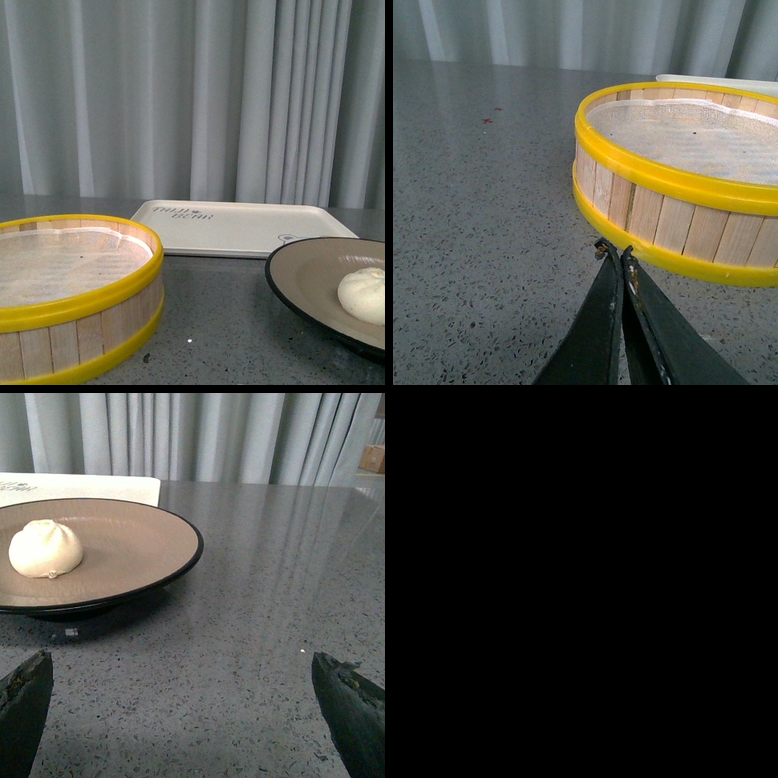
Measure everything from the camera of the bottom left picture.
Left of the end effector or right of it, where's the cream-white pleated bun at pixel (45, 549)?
Left
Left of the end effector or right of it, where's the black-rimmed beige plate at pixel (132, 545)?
Left
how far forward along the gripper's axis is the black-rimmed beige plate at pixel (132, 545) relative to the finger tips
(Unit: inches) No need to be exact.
Around 8 in
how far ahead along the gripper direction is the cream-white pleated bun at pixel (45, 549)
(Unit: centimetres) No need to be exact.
Around 15 cm
